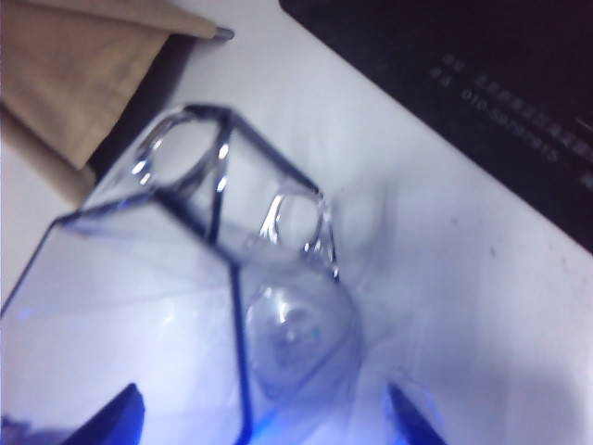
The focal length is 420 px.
farther item, the spot at 517,154 vs the spot at 135,86 = spot at 135,86
deeper of the spot at 307,374 and the spot at 189,158 = spot at 189,158
the black mat at 462,83 depth from viewpoint (cm) = 18
farther from lens, the spot at 277,17 or the spot at 490,77 = spot at 277,17
camera range to the spot at 418,88 (cm) = 18
